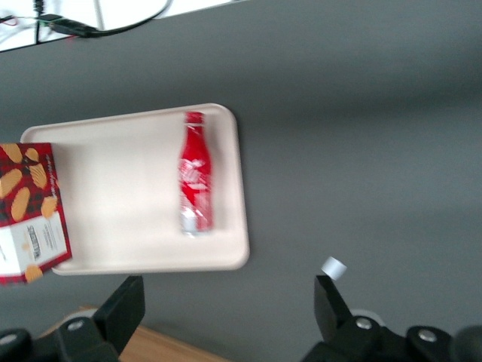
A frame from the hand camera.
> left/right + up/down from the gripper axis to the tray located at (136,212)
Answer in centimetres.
17.7 centimetres left; 4.3 centimetres down
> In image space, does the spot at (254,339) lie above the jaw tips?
No
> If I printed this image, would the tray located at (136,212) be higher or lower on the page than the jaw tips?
Higher
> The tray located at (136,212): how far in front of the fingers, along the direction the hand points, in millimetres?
Around 338 millimetres
